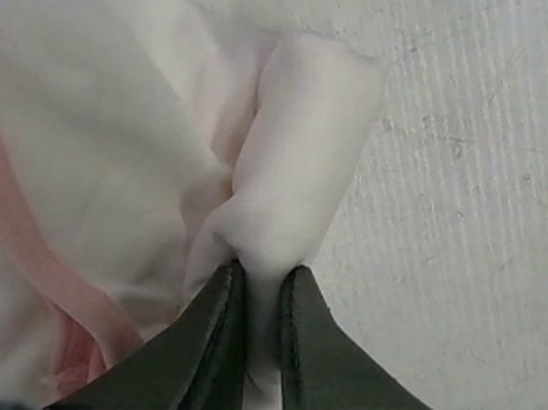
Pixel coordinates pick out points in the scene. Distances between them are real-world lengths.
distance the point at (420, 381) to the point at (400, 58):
8.7 cm
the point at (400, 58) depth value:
17.7 cm
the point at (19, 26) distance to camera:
12.7 cm
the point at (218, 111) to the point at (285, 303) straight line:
4.9 cm
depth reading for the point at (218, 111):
14.9 cm
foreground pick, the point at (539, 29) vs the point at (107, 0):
the point at (107, 0)
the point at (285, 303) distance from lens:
11.8 cm
